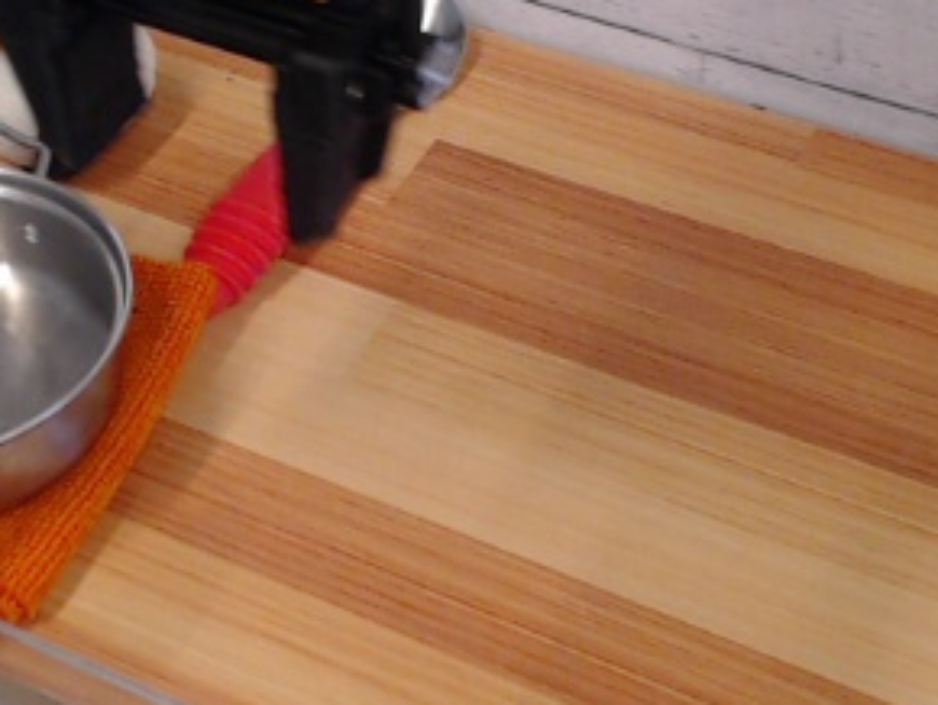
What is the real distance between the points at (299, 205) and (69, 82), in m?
0.054
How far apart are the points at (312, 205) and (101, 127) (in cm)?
5.8
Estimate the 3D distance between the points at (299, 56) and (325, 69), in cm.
0.6
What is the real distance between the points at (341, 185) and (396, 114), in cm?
2.2
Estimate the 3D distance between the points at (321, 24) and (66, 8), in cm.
5.8
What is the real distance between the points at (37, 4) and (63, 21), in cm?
1.1
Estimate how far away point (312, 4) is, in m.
0.357
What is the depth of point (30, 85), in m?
0.384
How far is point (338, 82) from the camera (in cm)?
34.3
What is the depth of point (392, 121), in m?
0.379
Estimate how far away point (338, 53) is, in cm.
34.2
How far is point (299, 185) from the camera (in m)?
0.368
